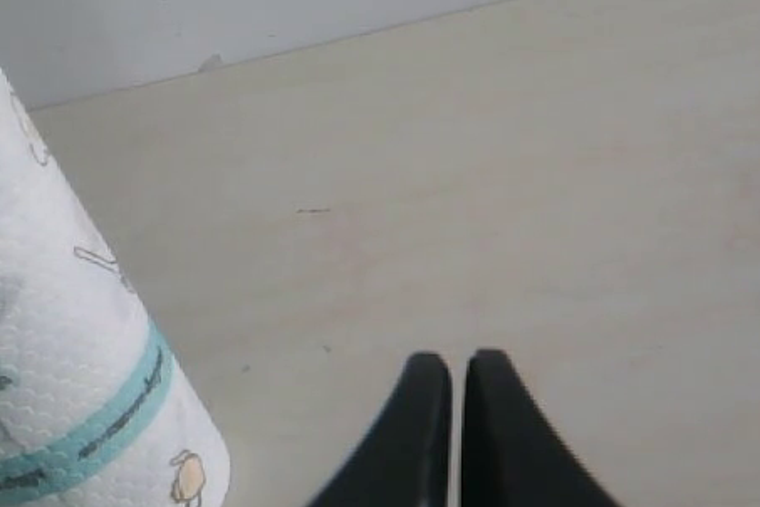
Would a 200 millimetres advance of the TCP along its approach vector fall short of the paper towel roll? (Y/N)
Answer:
N.
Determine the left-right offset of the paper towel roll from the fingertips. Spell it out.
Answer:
Left one hundred twenty-four millimetres.
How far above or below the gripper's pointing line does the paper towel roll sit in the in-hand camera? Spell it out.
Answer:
Down ninety-five millimetres.
